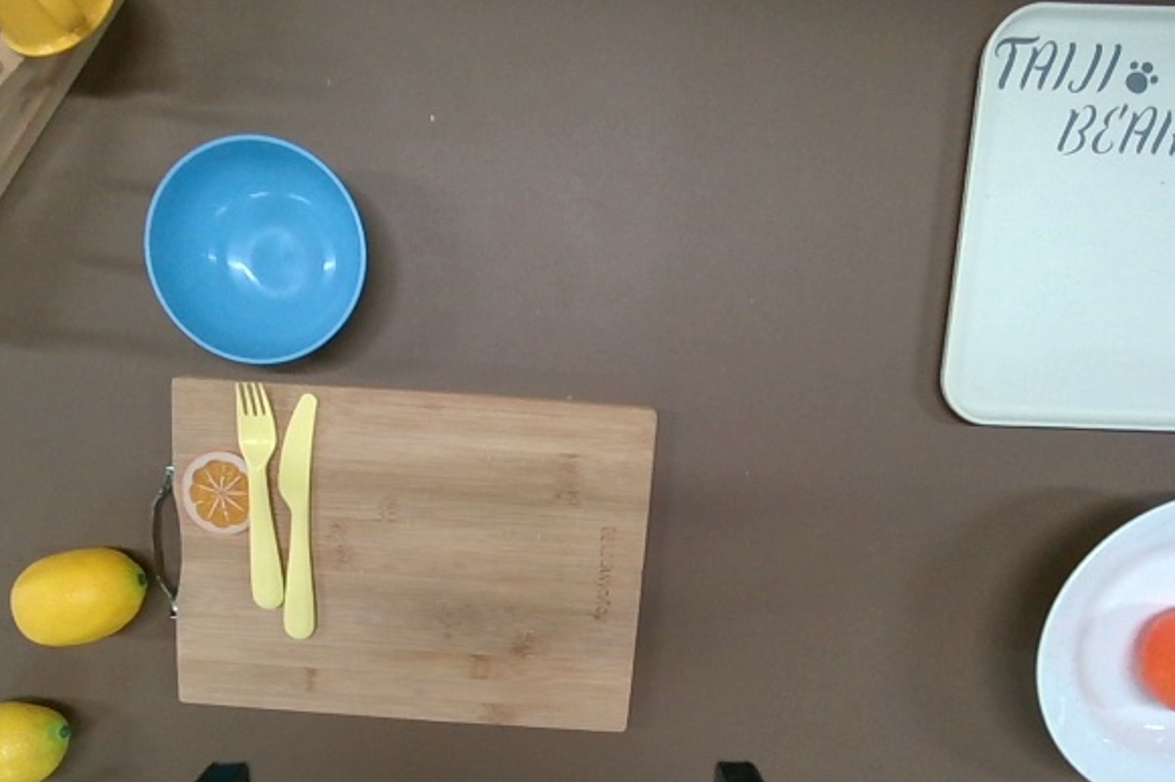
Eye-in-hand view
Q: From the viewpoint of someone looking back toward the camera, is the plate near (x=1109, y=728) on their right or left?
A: Left.
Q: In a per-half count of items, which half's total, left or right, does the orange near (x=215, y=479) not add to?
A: Right.
